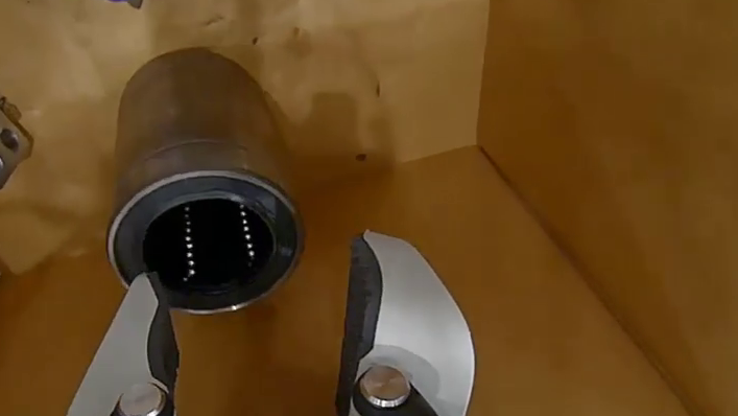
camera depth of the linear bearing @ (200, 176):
5.0 inches
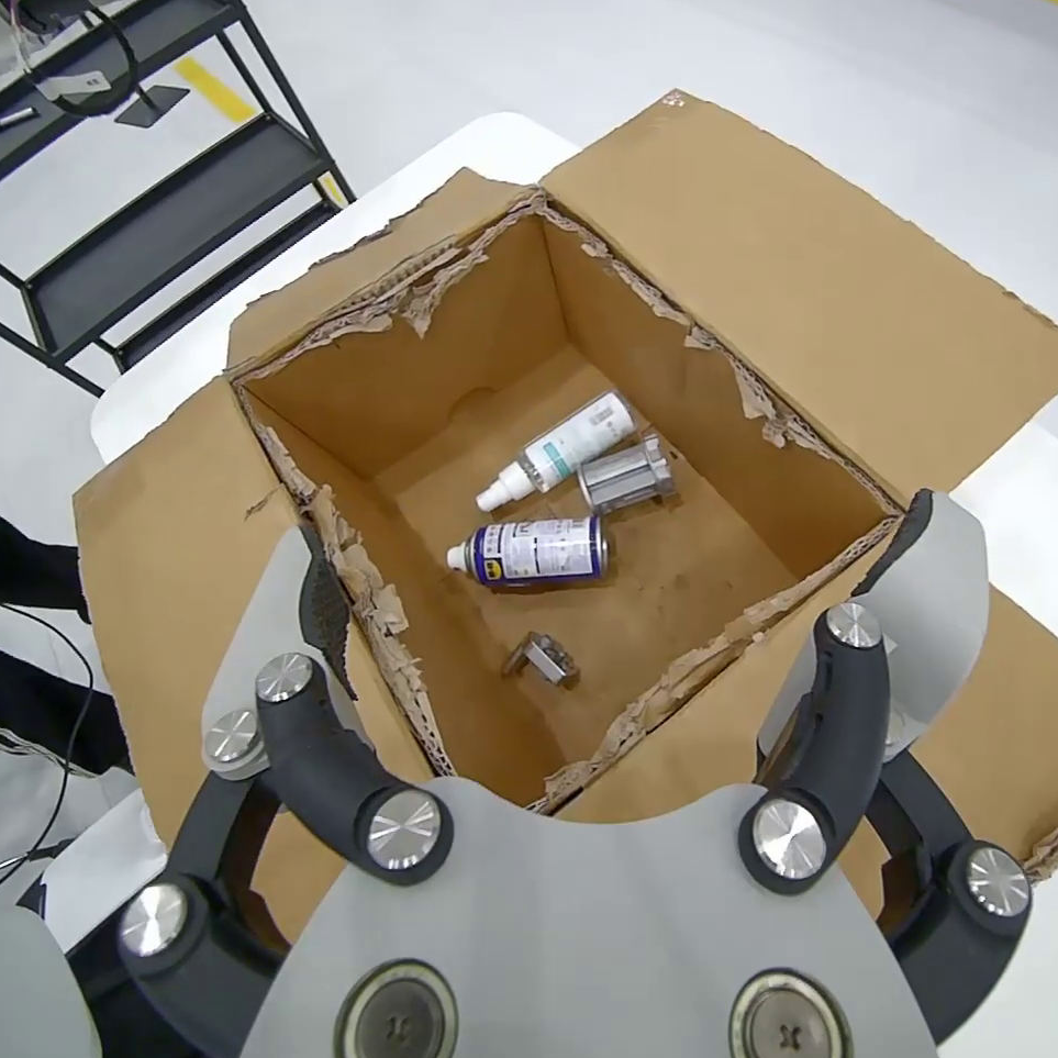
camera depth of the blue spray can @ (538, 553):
14.6 inches
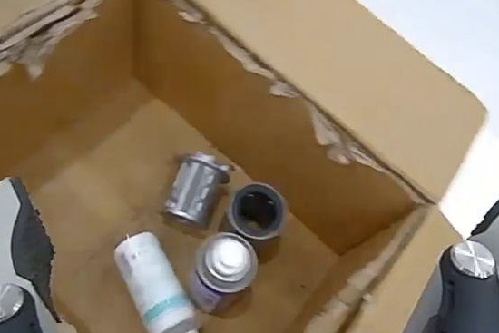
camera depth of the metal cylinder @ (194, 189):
15.5 inches
